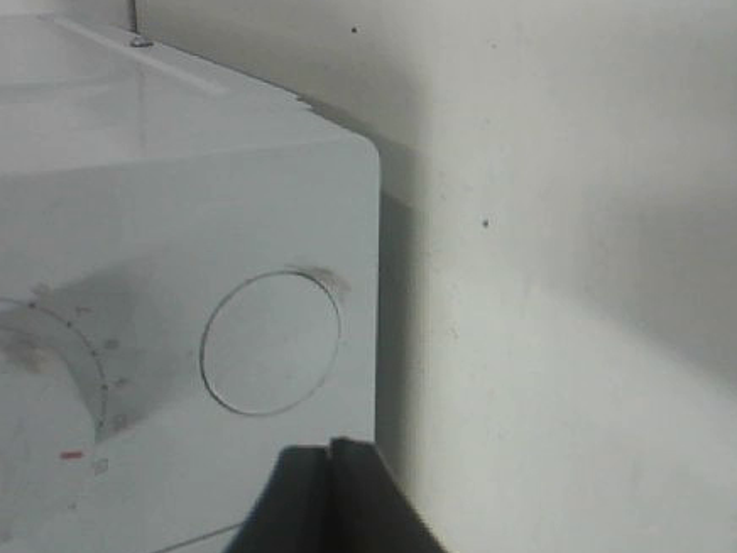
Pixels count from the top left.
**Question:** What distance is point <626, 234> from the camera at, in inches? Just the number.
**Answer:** 6.1

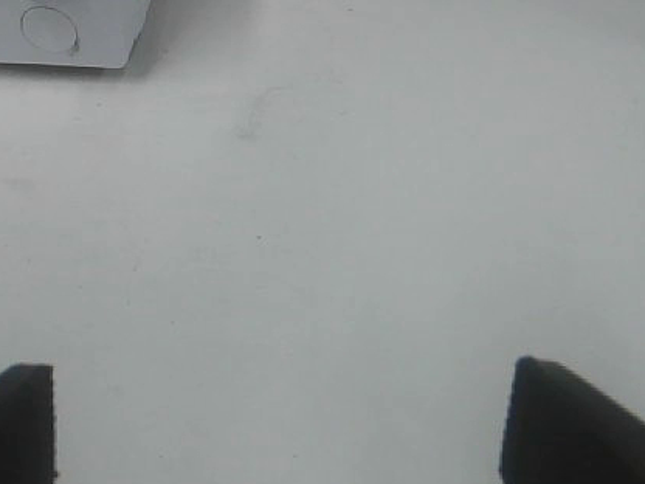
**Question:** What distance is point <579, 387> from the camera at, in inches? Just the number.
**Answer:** 4.3

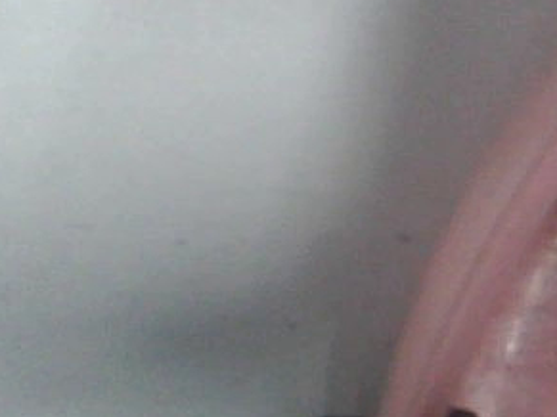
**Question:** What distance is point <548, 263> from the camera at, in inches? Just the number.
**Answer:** 4.2

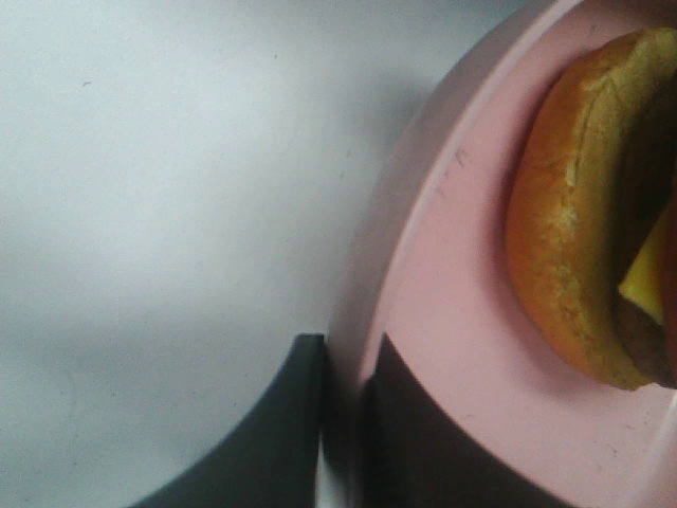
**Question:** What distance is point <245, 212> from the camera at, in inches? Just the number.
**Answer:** 8.4

